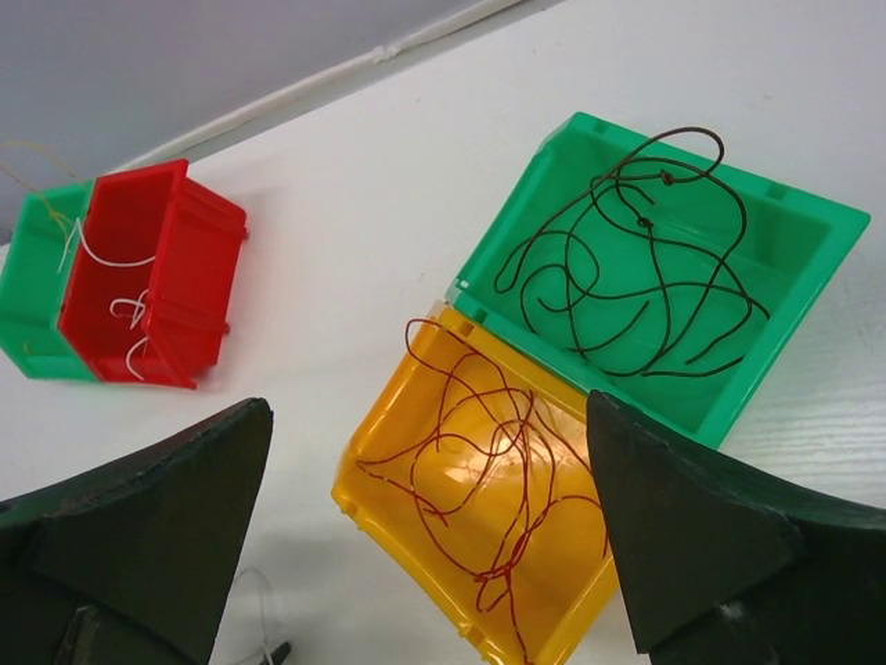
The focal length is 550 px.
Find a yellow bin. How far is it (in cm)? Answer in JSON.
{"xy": [465, 478], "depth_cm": 33.6}
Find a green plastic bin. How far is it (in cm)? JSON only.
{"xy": [800, 234], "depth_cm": 23.7}
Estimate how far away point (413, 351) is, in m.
0.332
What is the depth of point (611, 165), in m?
0.290
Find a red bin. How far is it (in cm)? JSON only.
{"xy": [143, 319], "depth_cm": 40.7}
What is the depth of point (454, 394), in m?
0.351
